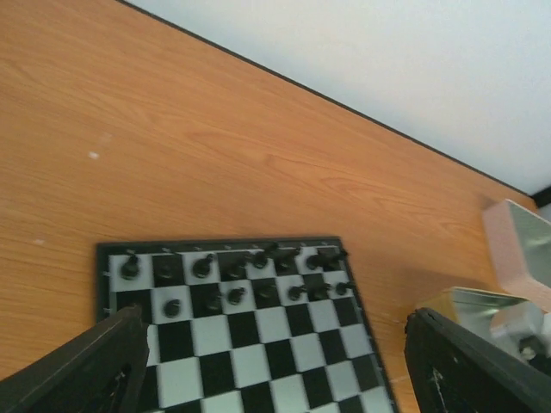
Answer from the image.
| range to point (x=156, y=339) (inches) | 11 |
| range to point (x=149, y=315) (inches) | 11 |
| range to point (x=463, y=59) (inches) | 23 |
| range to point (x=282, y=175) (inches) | 18 |
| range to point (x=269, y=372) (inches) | 12 |
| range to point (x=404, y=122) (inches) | 27 |
